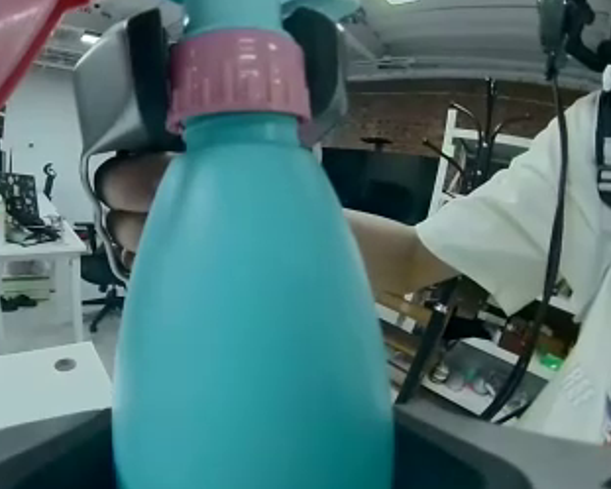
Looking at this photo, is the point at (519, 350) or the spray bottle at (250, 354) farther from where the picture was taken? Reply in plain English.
The point at (519, 350), it's more distant.
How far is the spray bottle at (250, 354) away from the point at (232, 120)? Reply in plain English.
5 centimetres
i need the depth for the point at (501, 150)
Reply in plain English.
Depth: 199 centimetres.
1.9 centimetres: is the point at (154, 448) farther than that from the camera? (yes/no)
yes
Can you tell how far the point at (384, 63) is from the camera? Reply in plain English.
It's roughly 307 centimetres from the lens.
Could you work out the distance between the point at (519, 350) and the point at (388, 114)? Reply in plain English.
Roughly 260 centimetres in a straight line.
